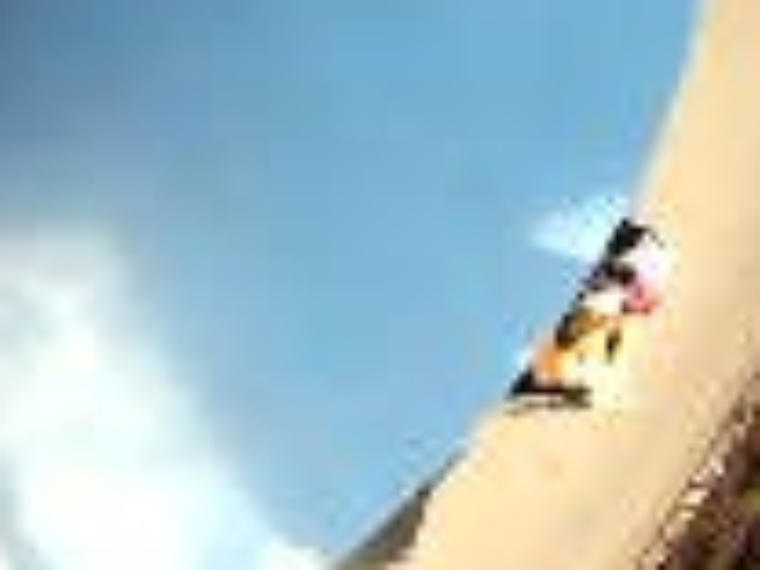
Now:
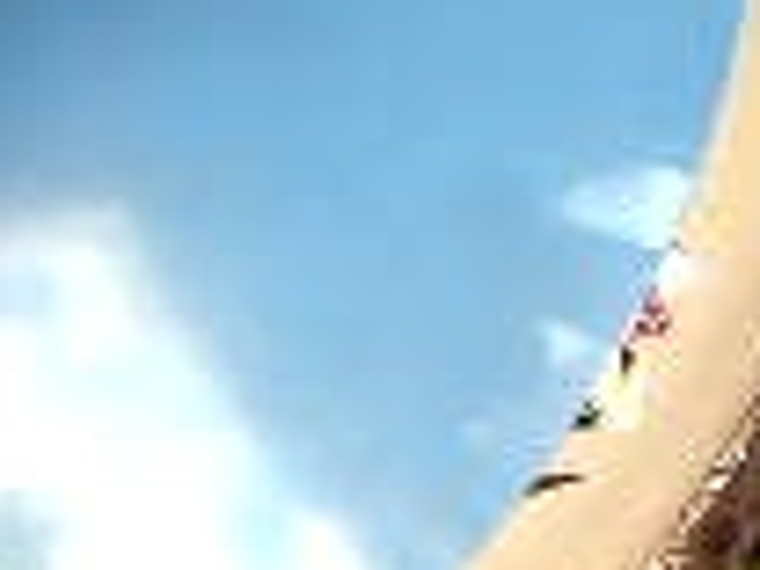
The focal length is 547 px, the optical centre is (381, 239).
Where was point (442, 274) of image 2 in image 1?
[533, 40]
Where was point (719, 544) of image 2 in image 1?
[700, 559]
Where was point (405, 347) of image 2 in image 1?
[511, 87]
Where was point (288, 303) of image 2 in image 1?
[453, 15]
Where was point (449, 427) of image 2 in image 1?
[533, 180]
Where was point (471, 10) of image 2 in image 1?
out of view
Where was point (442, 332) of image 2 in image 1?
[532, 88]
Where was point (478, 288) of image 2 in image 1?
[553, 64]
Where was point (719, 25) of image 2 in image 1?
out of view
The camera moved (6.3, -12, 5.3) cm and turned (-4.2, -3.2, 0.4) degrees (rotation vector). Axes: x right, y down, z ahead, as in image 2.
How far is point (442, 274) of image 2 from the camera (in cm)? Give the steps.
Match in image 1: (533, 40)
Lens distortion: too large to triangulate
Estimated depth ≈ 17.2 cm
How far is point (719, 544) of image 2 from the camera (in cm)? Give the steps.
Match in image 1: (700, 559)
Lens distortion: too large to triangulate
Estimated depth ≈ 383.8 cm
